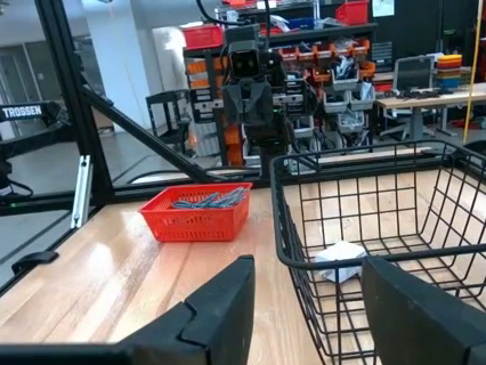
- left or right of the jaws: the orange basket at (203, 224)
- left
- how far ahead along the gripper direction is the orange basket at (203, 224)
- 40.1 cm
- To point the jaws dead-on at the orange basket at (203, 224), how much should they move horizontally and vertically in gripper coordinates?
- left by 11.0 cm / down by 15.7 cm
